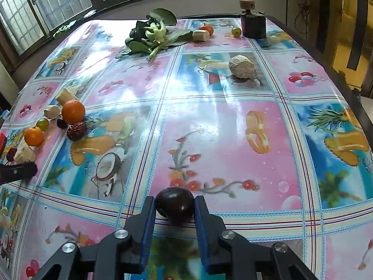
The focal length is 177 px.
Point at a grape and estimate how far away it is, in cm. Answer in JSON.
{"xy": [236, 30], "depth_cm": 28.9}
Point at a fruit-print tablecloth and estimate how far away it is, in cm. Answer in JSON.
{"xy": [218, 129], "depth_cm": 16.6}
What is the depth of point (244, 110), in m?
0.173
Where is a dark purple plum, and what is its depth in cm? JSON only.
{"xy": [175, 205], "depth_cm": 11.0}
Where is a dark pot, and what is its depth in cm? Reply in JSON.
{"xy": [254, 26], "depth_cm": 26.2}
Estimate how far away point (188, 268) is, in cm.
10.6
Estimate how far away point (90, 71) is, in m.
0.337
